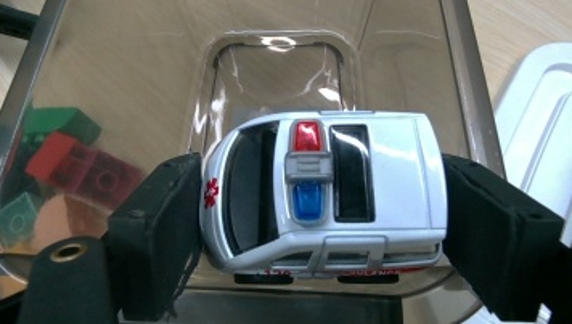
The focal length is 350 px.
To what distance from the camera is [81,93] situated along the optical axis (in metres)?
0.149

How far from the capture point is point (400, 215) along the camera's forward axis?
7.3cm

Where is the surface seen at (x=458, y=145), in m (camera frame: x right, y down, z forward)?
(0.057, -0.006, 0.114)

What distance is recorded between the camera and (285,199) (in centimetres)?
7.4

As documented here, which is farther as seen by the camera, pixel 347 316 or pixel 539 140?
pixel 539 140

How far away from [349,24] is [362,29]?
15 millimetres

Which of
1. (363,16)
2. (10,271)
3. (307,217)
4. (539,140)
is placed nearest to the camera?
(307,217)

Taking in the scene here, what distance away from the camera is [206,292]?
0.080 m

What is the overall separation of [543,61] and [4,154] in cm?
32.5

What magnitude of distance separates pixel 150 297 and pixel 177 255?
1.1 cm

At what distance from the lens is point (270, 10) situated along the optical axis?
0.282 m

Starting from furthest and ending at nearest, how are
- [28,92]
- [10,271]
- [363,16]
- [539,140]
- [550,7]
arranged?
[550,7], [363,16], [539,140], [28,92], [10,271]

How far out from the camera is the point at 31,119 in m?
0.120

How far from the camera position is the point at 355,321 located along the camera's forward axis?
88mm

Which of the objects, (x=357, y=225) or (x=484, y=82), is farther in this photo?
(x=484, y=82)

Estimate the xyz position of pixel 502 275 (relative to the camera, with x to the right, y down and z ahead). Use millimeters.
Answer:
(41, 22, 67)

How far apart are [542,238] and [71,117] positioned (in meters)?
0.160

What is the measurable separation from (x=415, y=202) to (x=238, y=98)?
21.1cm

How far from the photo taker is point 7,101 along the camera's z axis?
0.392ft

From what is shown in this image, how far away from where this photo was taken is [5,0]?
1.055ft

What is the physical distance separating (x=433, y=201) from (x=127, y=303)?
0.212 ft

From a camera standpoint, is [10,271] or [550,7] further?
[550,7]

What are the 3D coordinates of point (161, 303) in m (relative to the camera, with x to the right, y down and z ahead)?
(-0.025, 0.028, 0.069)
